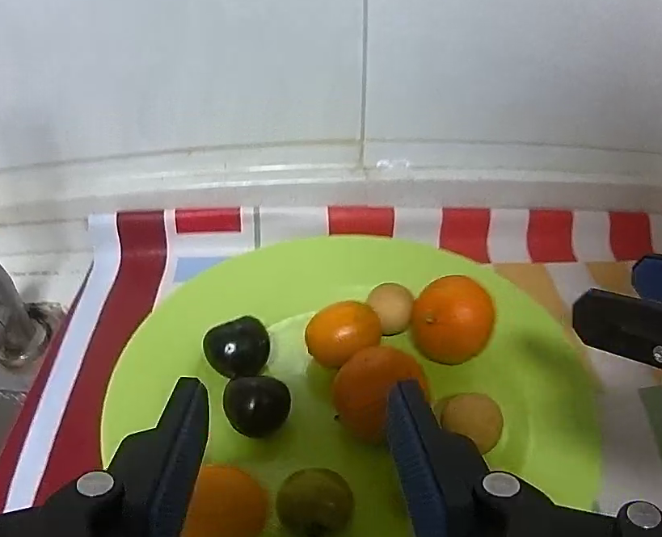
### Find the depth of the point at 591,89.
286 mm, roughly.

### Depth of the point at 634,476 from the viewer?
Approximately 184 mm.

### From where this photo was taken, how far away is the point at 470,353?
About 227 mm from the camera.

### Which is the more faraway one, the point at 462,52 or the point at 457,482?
The farther one is the point at 462,52.

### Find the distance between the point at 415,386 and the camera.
It's about 113 mm away.

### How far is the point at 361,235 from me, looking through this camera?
I'd estimate 309 mm.

